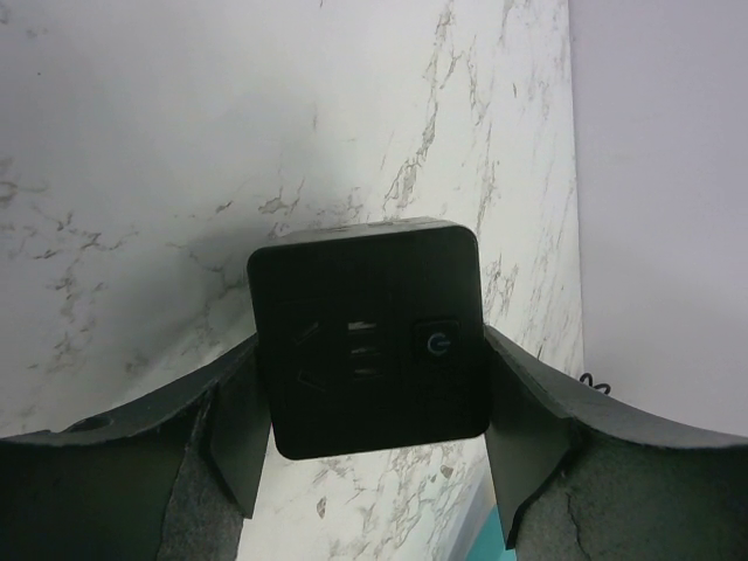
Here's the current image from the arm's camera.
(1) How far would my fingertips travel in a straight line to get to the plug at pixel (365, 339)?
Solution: 2.4 cm.
